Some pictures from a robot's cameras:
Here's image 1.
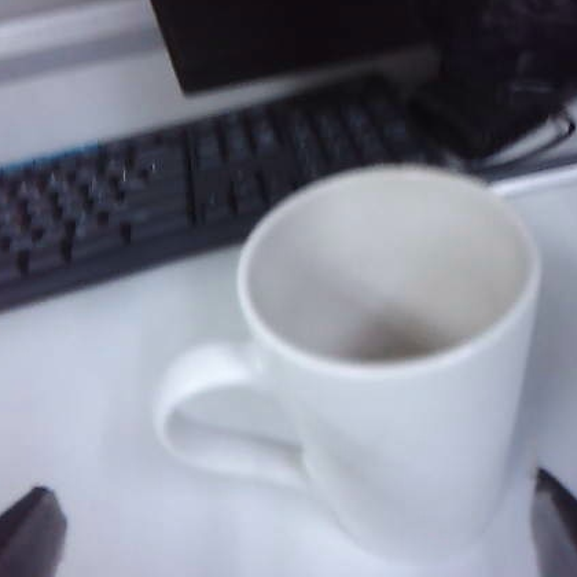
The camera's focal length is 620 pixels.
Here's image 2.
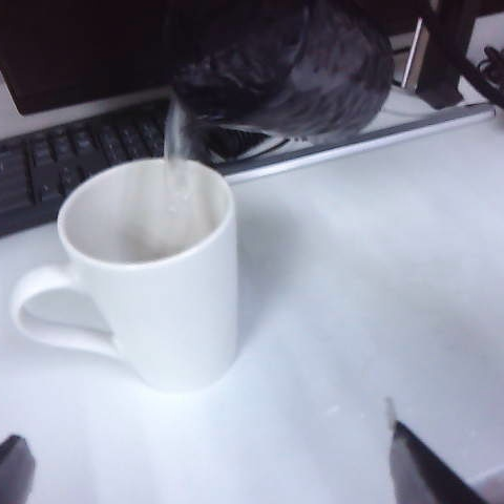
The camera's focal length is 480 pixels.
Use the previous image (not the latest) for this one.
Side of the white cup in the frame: right.
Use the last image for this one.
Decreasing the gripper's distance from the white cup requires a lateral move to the left.
